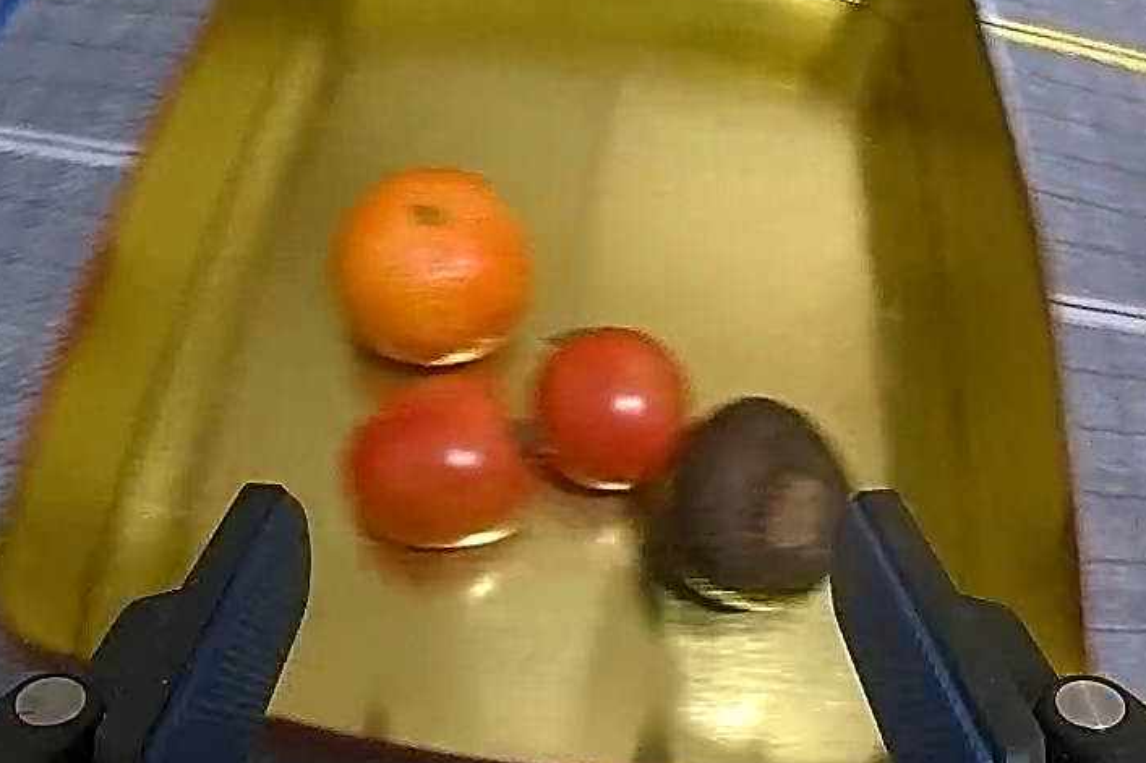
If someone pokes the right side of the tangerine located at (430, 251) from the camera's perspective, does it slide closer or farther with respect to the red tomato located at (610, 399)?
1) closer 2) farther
2) farther
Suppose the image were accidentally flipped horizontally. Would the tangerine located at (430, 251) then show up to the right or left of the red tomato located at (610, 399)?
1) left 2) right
2) right
